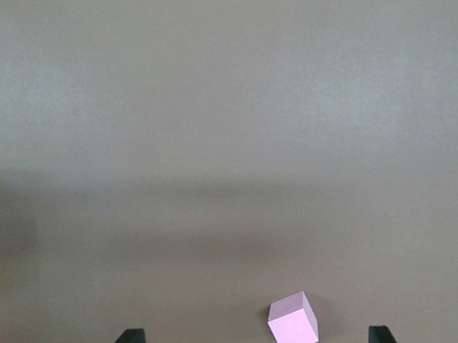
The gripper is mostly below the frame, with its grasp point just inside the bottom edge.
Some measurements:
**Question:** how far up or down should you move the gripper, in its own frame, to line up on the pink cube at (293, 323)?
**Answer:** Down 184 mm.

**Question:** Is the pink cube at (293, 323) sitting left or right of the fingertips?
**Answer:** Right.

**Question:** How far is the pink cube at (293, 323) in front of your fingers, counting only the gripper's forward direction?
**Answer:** 390 mm.

